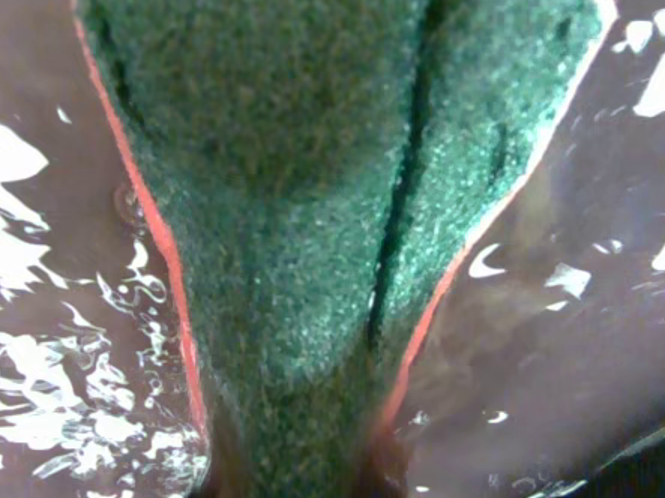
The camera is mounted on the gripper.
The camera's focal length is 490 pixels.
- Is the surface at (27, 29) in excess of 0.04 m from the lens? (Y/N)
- Y.
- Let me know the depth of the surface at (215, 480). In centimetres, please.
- 6.2 cm.
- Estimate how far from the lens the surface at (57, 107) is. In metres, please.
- 0.067 m.
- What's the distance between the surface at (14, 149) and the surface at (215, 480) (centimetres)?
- 5.5 cm.
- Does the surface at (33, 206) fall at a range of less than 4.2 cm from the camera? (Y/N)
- N.
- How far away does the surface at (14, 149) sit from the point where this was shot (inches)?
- 2.6 in.
